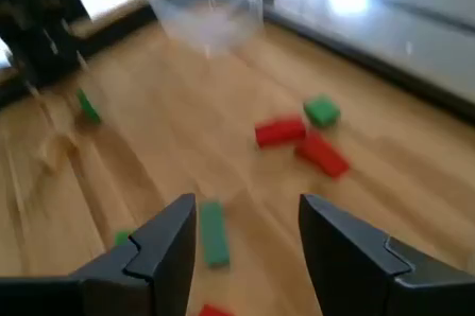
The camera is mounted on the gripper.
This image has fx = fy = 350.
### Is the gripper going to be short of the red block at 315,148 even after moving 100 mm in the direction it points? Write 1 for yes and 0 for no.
1

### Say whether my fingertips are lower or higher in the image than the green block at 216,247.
higher

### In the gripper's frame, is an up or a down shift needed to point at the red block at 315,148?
down

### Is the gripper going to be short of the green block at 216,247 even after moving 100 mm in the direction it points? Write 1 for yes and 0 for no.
1

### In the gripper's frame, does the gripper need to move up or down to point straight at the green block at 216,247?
down

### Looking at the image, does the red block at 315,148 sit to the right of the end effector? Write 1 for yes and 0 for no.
1

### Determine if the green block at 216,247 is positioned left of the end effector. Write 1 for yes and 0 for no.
1

